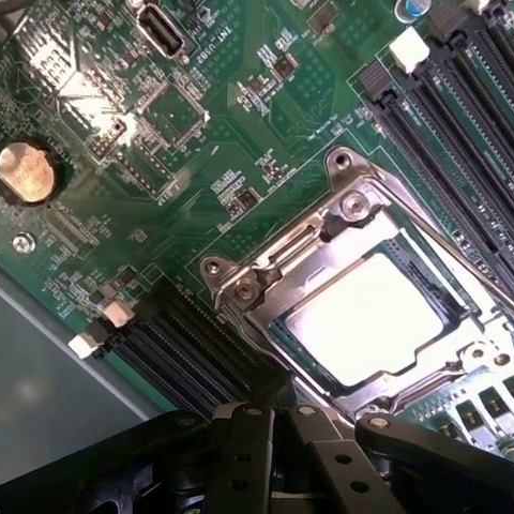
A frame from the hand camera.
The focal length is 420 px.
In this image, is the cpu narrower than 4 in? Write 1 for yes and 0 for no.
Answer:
1
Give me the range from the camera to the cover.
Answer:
The cover sits 5.3 in from the camera.
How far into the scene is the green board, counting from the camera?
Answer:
The green board lies at roughly 5.2 in from the camera.
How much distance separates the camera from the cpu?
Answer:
The distance from the camera to the cpu is 5.6 in.
